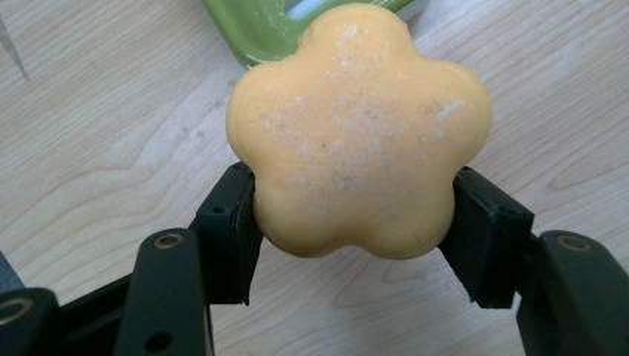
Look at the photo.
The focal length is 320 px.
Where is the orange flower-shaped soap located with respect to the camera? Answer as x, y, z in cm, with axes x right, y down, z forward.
1.0, -1.4, 7.4
